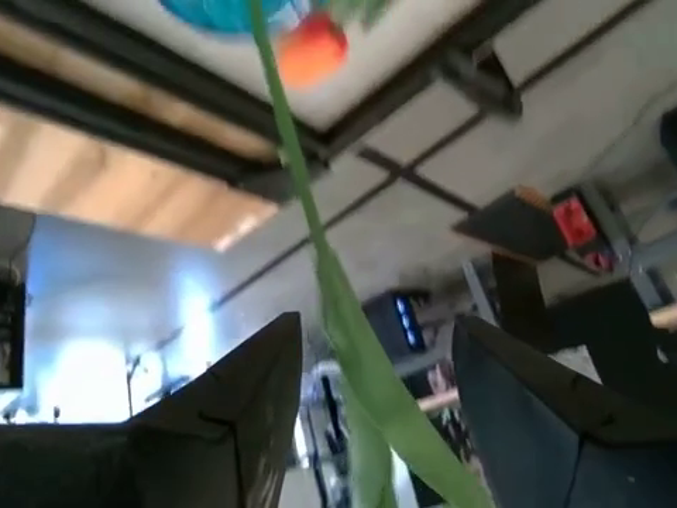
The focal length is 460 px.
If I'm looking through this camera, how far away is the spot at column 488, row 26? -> approx. 0.30 metres
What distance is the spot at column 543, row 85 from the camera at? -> approx. 1.73 metres
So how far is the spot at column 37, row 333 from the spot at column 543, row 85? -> approx. 2.80 metres
